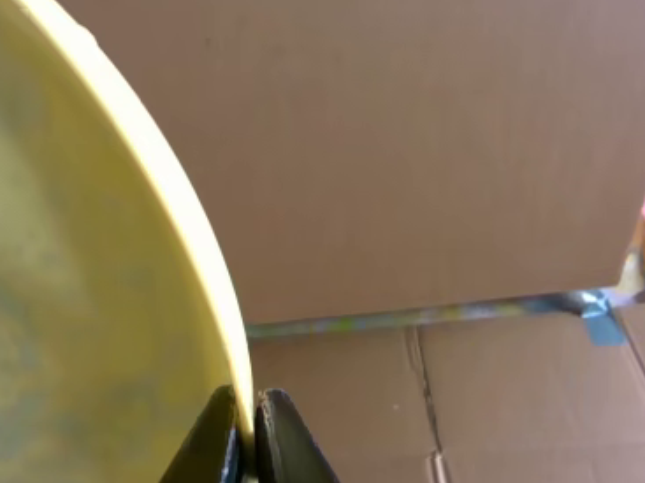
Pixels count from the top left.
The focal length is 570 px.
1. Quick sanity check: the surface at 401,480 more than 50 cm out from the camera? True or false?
True.
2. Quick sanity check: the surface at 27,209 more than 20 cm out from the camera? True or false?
False.
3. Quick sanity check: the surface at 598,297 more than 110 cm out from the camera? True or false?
False.
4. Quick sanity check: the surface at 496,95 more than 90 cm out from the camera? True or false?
False.
